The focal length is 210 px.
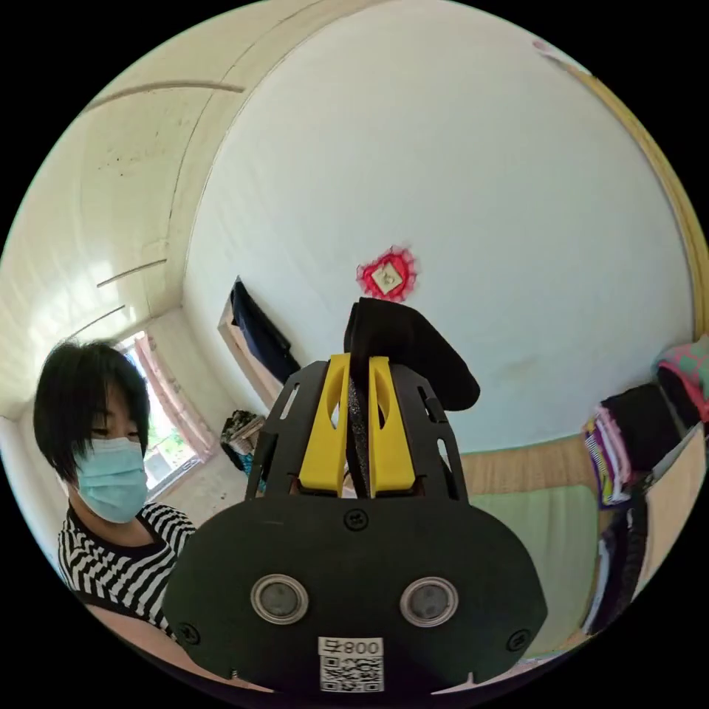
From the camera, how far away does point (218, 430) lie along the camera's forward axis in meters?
3.379

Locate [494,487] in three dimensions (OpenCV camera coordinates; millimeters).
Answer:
(792, 720, 908)

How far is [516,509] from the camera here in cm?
70.8

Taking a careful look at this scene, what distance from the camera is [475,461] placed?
3.772 ft

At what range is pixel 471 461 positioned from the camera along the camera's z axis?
3.855 ft

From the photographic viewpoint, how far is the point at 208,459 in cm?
324.3

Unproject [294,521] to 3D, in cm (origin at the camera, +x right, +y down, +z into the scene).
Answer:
(-1.6, 4.2, 4.4)

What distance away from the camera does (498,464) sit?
3.350 ft

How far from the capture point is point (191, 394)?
10.315 feet

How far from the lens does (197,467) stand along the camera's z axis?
3082mm

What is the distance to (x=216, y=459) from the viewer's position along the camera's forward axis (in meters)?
3.364
